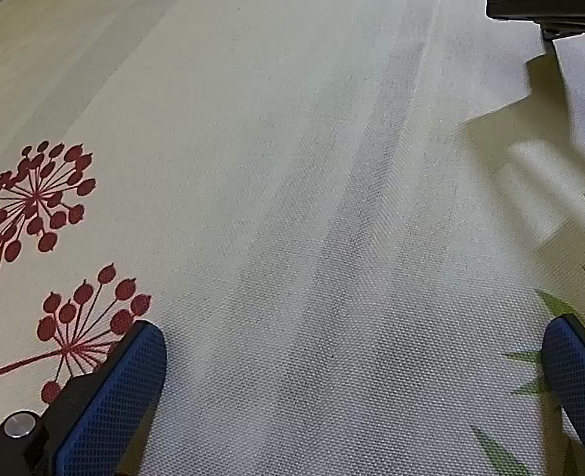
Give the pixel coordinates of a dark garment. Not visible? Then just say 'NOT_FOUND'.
NOT_FOUND

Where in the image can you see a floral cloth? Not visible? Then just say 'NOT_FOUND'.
[271, 114]

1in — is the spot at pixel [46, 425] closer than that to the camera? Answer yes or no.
No

